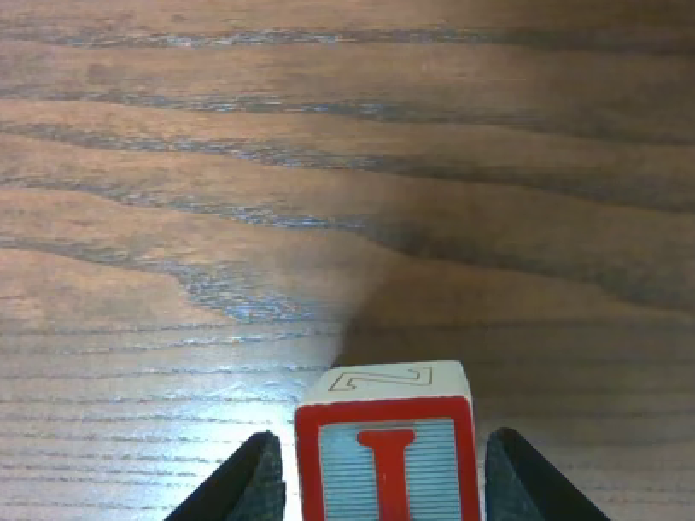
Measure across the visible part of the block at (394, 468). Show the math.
True span ≈ 2.8 cm
Edges: (301, 476), (475, 463)
Span in the image = √((475 − 301)² + (476 − 463)²) = 174 px
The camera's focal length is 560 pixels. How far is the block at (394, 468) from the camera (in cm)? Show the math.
Depth = focal length × true span / span in the image = 560 × 2.8 / 174 = 9.0 cm
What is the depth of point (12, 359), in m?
0.129
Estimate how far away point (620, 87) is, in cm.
11.5
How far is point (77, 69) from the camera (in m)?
0.126
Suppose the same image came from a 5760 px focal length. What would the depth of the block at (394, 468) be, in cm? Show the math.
Depth = focal length × true span / span in the image = 5760 × 2.8 / 174 = 92.7 cm
